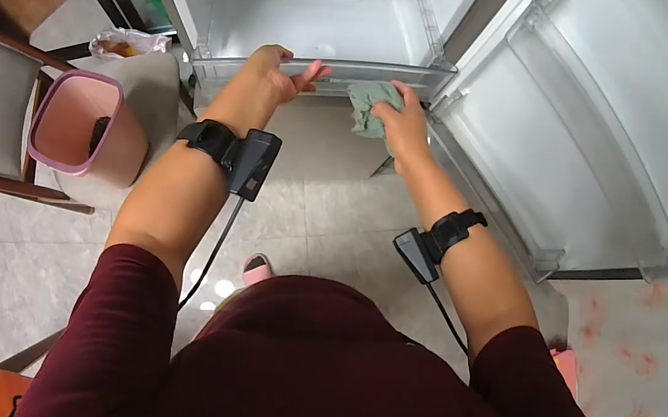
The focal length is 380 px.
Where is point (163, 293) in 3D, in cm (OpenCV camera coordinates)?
(-14.1, 7.3, 28.8)

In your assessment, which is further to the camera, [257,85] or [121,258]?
[257,85]

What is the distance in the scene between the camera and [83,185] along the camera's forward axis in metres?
0.94

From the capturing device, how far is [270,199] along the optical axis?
1427 millimetres

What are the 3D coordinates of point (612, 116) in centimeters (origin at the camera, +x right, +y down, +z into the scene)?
(34.4, -10.3, 36.0)

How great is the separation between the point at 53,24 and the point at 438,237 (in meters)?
2.12

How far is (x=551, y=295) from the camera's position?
155.8 cm

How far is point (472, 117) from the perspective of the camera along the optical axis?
65.9 cm

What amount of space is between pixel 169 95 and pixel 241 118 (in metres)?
0.75

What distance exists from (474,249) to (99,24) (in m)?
2.04

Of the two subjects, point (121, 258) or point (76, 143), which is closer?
point (121, 258)

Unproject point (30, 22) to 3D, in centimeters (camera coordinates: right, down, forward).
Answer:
(-156.1, -95.0, 130.3)

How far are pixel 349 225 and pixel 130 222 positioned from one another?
3.966 feet

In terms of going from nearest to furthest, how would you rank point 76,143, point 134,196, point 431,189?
1. point 134,196
2. point 431,189
3. point 76,143

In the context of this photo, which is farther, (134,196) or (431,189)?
(431,189)

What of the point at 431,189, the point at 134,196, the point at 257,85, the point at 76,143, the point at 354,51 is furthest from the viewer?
the point at 76,143

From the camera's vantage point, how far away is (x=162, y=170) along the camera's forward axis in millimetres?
333

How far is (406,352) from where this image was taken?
0.36 meters

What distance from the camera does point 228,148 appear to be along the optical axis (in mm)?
372

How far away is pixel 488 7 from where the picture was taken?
443mm

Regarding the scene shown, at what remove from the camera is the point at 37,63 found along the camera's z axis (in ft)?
2.57

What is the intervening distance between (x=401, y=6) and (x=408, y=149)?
0.45 metres

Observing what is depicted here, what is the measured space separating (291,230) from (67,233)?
98.7 centimetres
